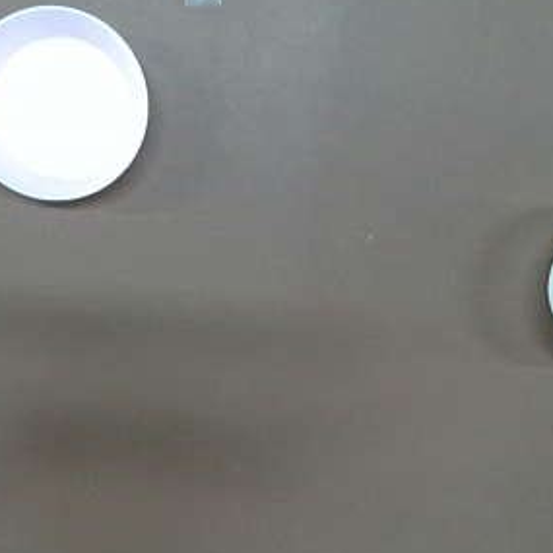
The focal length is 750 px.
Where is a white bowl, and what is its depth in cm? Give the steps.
Pixel: (53, 84)
Opposite edges: (53, 6), (53, 200)
Apparent size = 200 − 6 = 194 px
Real size ≈ 12.5 cm
Depth = focal length × real size / apparent size = 750 × 12.5 / 194 = 48.3 cm
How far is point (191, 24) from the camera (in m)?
0.499
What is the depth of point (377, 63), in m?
0.506
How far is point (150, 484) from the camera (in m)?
0.572
